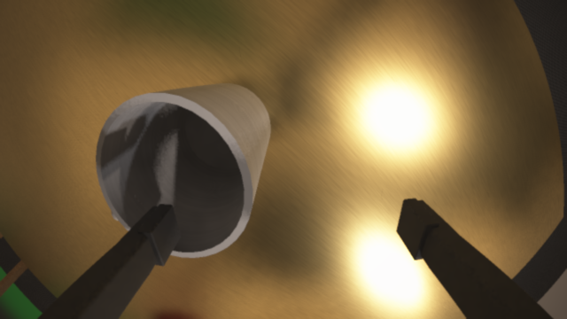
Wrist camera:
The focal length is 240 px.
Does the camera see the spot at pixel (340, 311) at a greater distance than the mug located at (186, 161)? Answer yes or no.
Yes.
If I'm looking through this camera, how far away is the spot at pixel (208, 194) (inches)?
Approx. 5.6 in.
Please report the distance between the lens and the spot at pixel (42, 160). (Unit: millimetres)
Approx. 188 mm.
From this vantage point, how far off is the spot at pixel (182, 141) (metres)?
Approx. 0.166 m.
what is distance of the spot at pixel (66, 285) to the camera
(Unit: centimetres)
Approx. 27.5 cm.
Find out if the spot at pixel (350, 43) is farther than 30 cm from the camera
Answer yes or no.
No.
